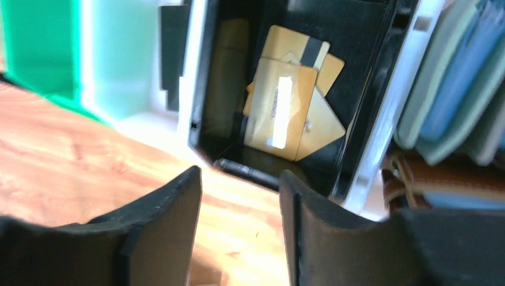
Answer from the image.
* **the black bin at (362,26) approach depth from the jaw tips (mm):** 113
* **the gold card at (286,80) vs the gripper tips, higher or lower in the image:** higher
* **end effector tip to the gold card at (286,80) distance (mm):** 113
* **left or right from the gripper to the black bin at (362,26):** right
